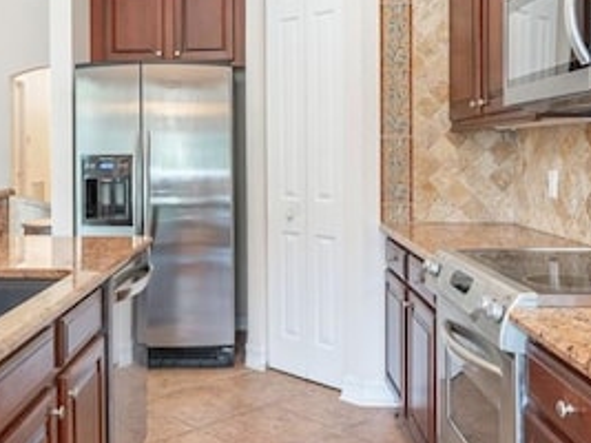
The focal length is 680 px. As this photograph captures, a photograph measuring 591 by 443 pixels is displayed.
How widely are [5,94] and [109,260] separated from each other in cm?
674

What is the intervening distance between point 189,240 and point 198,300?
0.36m

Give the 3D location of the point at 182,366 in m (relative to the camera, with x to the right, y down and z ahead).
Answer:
(-0.69, 0.86, 4.14)

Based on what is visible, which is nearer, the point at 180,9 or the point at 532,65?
the point at 532,65

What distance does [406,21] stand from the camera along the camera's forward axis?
11.5ft

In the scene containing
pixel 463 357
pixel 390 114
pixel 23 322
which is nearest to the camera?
pixel 23 322

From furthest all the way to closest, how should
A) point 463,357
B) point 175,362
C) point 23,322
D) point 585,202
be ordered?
point 175,362 > point 585,202 > point 463,357 > point 23,322

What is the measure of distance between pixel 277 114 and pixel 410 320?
1.49m

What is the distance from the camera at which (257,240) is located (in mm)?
4038

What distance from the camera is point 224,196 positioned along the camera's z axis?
4031mm

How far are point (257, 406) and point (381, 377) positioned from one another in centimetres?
65

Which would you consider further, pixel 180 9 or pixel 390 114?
pixel 180 9

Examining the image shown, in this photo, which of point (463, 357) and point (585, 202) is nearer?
point (463, 357)

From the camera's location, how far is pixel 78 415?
1.91 meters

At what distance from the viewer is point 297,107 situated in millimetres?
3768

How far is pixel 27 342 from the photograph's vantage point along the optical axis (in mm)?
1511

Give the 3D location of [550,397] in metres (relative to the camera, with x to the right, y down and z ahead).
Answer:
(0.51, 0.35, 1.49)

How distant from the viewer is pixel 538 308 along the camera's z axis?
5.33ft

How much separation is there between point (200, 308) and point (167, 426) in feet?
3.16

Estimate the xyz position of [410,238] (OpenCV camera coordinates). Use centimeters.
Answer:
(47, 6, 292)

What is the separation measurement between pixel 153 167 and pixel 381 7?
1.57 meters

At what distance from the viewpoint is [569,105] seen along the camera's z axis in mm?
2009

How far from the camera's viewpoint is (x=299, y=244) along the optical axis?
3.84 m
